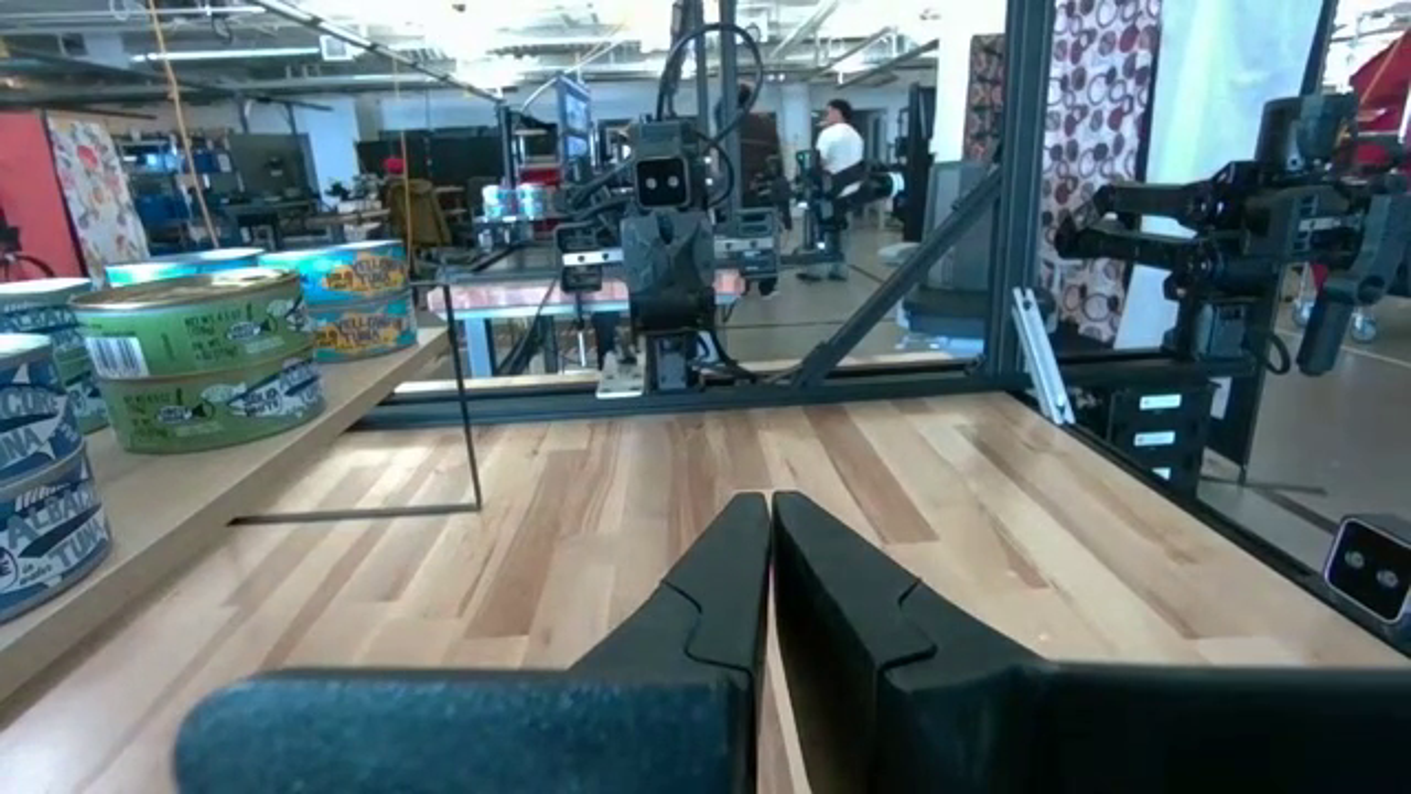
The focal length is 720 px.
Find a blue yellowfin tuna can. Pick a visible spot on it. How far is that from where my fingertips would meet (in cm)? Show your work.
Where the fingertips would meet: at (776, 528), depth ≈ 11.0 cm
Blue yellowfin tuna can: at (40, 437), depth ≈ 18.9 cm
Ahead = object depth − fingertip depth = 18.9 − 11.0 = 7.9 cm
Right of the fingertips ≈ -18.9 cm
Down from the fingertips ≈ -1.0 cm
Distance = √(ahead² + right² + down²) = √(7.9² + (-18.9)² + (-1.0)²) = 20.5 cm
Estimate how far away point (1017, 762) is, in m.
0.04
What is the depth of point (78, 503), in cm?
20.2
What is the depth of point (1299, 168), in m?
0.68
